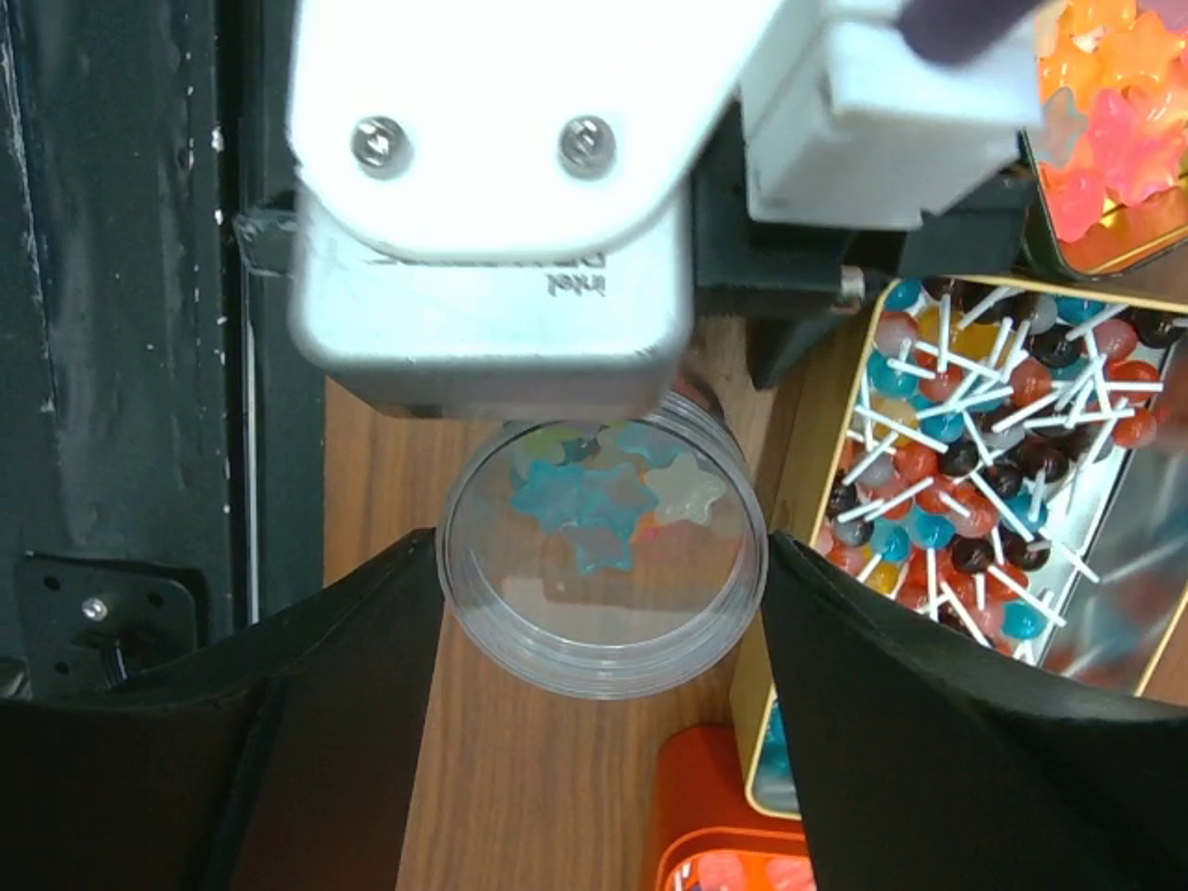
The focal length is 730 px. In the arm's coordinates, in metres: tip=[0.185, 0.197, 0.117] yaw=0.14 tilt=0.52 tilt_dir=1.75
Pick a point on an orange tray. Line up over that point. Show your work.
Orange tray: at (708, 830)
Where the gripper would land: (612, 395)
Error right in the image ~ 0.035 m
Error up in the image ~ -0.140 m
Image right, in the arm's axes = (cos(yaw), sin(yaw)) = (cos(0.14), sin(0.14)) = (0.990, 0.140)
Image up, in the arm's axes = (-sin(yaw), cos(yaw)) = (-0.140, 0.990)
Move = error right * image right + error up * image up = 0.035 * (0.990, 0.140) + (-0.140) * (-0.140, 0.990) = (0.054, -0.134) m
Target = tip + move = (0.185, 0.197) + (0.054, -0.134) = (0.239, 0.063) m
Length of the move = sqrt(0.054**2 + (-0.134)**2) = 0.144 m
Lined up before the move (within 0.02 m)? 0.144 >= 0.02, so no
